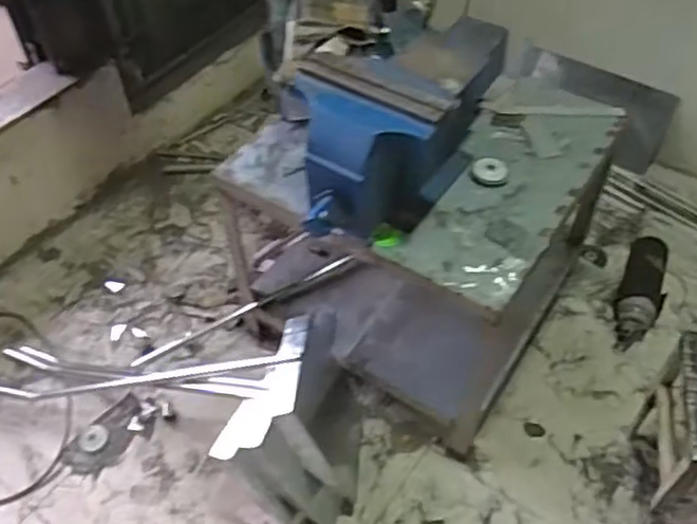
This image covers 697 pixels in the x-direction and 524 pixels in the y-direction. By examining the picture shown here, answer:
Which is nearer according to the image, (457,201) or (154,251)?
(457,201)

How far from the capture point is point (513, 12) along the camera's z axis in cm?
197.5

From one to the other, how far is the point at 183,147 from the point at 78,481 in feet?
3.482

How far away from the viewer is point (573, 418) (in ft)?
5.217

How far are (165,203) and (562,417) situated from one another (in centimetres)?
122.1

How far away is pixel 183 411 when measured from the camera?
1.597 m

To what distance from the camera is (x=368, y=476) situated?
1502mm

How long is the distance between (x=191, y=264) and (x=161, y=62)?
659 mm

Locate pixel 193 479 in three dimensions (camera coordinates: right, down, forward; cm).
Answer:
(-33.1, 46.4, 149.9)

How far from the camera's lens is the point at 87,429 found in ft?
5.170

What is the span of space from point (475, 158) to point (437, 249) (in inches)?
9.32

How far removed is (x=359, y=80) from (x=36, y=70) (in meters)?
1.176

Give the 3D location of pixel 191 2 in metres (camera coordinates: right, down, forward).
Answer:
(-0.471, -0.778, 2.105)

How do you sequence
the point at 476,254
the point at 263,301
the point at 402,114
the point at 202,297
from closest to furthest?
the point at 402,114
the point at 476,254
the point at 263,301
the point at 202,297

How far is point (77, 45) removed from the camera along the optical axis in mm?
1778

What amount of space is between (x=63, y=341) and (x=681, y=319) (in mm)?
1544

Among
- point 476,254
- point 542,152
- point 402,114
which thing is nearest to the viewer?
point 402,114

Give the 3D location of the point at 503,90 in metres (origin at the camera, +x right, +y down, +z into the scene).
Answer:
(0.320, -0.355, 1.450)

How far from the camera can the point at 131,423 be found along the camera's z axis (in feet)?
5.222

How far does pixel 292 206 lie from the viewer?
132.8cm

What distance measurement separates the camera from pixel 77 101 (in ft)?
5.917

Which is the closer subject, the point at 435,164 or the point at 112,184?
the point at 435,164

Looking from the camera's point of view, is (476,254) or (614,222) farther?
(614,222)
